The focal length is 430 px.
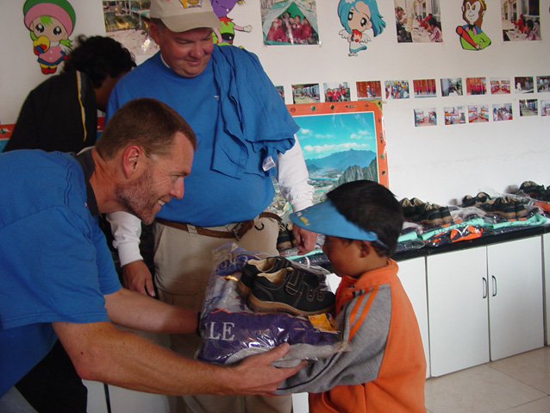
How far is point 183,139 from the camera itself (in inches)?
48.6

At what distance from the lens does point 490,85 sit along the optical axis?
3.26 metres

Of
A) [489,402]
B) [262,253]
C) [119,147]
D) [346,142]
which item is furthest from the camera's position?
[346,142]

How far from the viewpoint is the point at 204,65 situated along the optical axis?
1.68 metres

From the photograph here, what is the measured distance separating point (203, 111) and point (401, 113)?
5.77 feet

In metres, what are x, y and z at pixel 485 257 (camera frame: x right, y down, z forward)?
(1.32, 0.32, 2.66)

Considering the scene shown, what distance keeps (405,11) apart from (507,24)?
952mm

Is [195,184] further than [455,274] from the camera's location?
No

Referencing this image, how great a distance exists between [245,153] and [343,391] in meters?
0.95

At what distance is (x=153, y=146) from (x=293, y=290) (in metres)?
0.56

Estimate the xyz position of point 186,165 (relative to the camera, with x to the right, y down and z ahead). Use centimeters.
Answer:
(-26, -12, 125)

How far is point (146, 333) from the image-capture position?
2088 mm

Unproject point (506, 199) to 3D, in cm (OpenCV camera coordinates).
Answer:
(159, -5, 294)

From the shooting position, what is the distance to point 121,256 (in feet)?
5.76

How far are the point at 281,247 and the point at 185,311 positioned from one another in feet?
3.17

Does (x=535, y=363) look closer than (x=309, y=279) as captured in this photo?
No

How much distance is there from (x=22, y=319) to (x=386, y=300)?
928mm

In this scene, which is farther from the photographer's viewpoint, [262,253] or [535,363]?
[535,363]

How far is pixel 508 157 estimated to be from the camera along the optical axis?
132 inches

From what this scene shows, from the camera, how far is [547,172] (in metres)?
3.51

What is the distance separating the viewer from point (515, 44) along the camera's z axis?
3.31 metres

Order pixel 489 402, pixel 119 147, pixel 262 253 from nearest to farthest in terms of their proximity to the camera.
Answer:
1. pixel 119 147
2. pixel 262 253
3. pixel 489 402

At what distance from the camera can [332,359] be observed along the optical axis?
1.13 m
